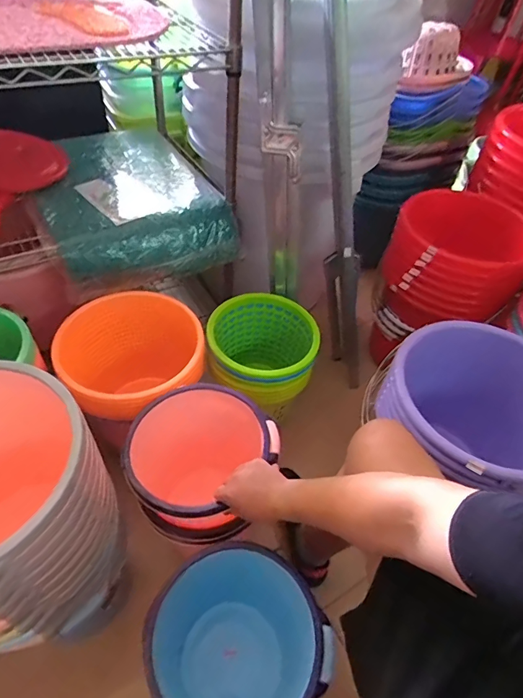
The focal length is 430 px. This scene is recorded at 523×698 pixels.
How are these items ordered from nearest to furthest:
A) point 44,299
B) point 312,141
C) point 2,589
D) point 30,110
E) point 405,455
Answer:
point 2,589 < point 405,455 < point 312,141 < point 44,299 < point 30,110

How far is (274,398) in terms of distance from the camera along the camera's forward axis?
36.86 inches

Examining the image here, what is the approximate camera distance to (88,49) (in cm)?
73.9

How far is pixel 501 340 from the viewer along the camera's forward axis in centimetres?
85.1

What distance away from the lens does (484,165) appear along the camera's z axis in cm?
114.5

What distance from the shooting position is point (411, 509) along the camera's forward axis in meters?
0.42

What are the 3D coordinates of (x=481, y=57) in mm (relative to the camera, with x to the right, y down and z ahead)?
(1066, -1414, 2074)

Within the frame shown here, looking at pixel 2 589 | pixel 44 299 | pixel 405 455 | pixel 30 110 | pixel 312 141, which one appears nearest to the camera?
pixel 2 589

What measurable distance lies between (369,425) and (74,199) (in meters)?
0.85

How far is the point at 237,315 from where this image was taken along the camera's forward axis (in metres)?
1.05

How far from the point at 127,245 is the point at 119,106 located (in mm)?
658

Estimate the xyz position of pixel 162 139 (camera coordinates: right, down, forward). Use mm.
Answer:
(-286, -606, 1238)

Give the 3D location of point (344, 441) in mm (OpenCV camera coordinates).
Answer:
(253, 281, 1296)

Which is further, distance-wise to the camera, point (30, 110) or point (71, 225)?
point (30, 110)

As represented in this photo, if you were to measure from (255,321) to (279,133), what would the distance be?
0.43m

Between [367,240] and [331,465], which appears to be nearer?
[331,465]

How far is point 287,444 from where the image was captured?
1308 millimetres

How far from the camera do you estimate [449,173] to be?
150.2 centimetres

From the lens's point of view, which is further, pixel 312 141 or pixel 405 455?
pixel 312 141

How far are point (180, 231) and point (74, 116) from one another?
0.65 metres

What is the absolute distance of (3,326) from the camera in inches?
30.88

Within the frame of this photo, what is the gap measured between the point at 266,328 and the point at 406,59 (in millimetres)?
907

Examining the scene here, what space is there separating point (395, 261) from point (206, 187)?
19.58 inches
